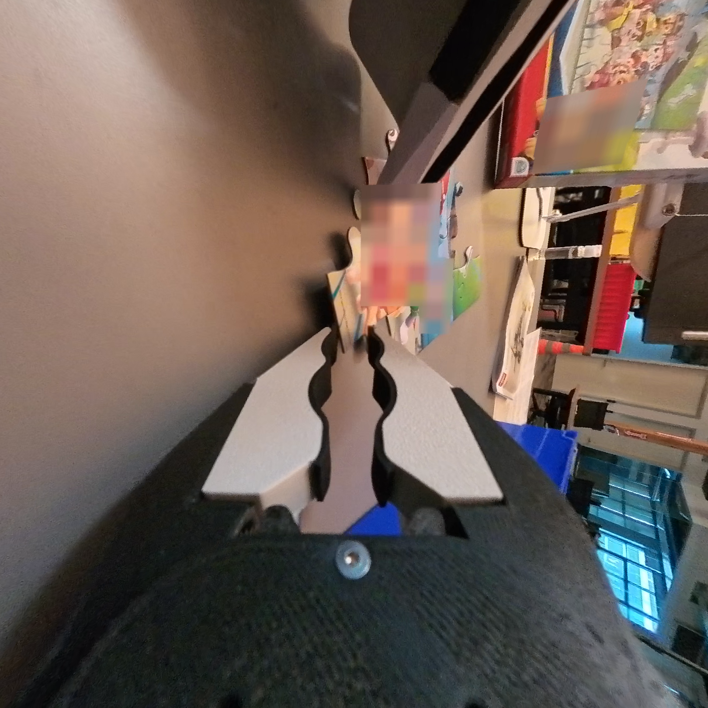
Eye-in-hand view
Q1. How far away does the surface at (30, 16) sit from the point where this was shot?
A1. about 67 millimetres

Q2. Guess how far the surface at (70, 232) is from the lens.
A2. about 77 millimetres

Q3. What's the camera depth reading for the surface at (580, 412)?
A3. about 4360 millimetres

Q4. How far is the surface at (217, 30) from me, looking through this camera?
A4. about 96 millimetres

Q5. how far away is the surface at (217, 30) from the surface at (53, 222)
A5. about 81 millimetres

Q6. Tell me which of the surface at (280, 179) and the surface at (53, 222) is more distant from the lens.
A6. the surface at (280, 179)

